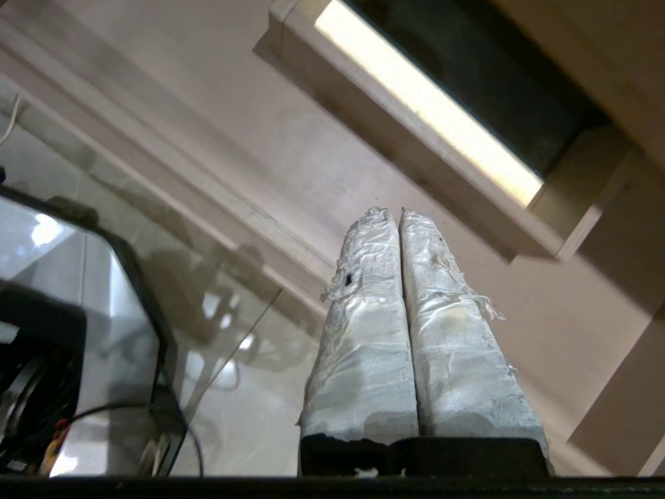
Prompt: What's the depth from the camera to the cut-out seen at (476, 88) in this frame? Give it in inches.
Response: Its depth is about 24.2 inches.

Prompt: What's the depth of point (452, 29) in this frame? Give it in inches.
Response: Its depth is about 23.7 inches.

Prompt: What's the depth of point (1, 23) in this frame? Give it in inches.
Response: Its depth is about 15.1 inches.

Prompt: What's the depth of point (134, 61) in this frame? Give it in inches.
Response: Its depth is about 19.8 inches.

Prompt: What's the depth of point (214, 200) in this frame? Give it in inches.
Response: Its depth is about 15.2 inches.

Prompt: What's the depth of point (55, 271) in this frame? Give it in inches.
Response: Its depth is about 20.0 inches.

